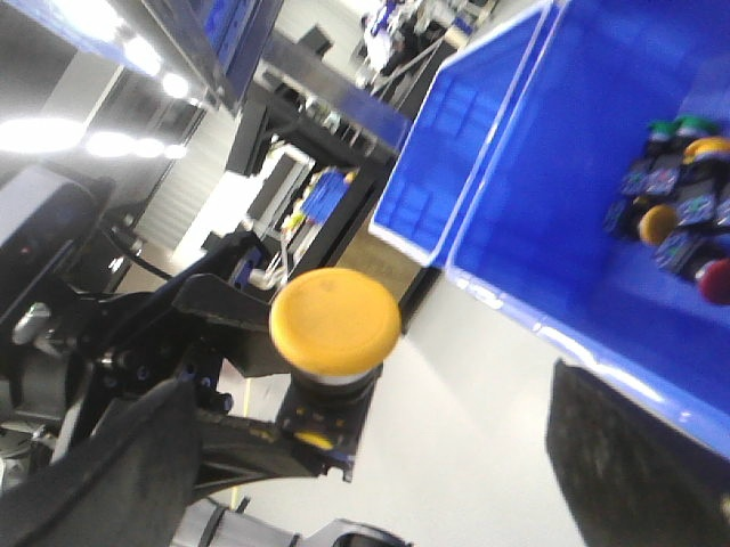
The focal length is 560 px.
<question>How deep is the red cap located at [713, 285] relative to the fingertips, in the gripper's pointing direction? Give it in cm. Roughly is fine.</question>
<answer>30 cm.</answer>
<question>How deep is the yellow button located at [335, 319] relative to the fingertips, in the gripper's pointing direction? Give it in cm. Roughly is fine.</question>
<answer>5 cm.</answer>
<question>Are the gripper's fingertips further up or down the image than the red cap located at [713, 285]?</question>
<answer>Down.</answer>
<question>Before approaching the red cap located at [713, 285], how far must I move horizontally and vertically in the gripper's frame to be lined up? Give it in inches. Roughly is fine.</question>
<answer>10 in to the right; 4 in down.</answer>
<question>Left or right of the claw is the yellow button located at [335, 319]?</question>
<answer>Left.</answer>
